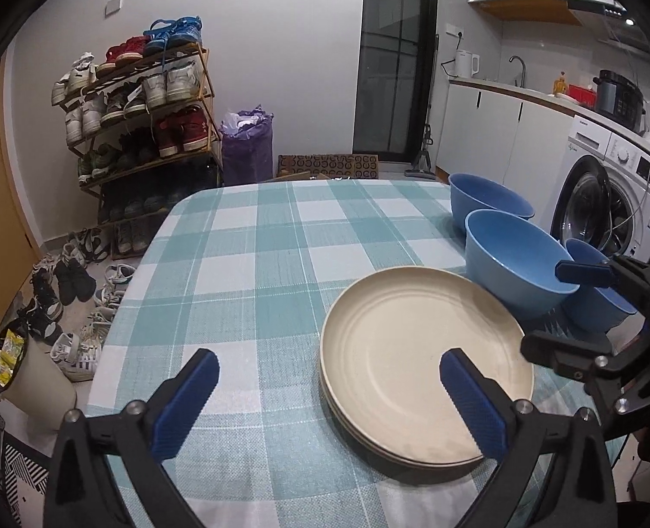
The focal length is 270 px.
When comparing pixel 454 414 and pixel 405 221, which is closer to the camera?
pixel 454 414

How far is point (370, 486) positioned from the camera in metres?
0.141

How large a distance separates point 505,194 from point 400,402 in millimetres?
448

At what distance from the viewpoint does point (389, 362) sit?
224 millimetres

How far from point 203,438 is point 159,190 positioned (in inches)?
43.80

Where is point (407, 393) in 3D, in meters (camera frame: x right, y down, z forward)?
(0.071, 0.111, 0.199)

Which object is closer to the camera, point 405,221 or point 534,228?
point 534,228

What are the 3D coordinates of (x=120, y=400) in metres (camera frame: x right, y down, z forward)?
(-0.194, 0.126, 0.168)

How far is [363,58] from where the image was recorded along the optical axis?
1.438m

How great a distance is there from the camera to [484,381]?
2.94 inches

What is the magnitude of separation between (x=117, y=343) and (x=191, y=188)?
91.2 cm

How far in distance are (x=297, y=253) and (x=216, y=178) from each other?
2.749 feet

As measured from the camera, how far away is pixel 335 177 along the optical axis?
3.942ft

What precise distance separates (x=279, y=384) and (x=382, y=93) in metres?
2.028

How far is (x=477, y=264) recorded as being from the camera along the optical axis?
0.247 meters

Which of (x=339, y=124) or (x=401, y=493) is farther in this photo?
(x=339, y=124)

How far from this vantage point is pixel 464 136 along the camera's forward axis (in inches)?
62.25

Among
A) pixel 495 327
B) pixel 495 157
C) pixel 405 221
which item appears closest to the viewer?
pixel 495 327

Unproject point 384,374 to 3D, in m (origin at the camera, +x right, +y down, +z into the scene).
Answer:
(0.053, 0.097, 0.215)

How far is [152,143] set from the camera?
0.805 meters

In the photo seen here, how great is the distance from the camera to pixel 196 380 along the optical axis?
0.084m

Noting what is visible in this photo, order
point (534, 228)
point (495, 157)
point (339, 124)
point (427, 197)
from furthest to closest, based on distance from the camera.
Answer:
point (495, 157) → point (339, 124) → point (427, 197) → point (534, 228)

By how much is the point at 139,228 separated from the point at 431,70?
2185mm
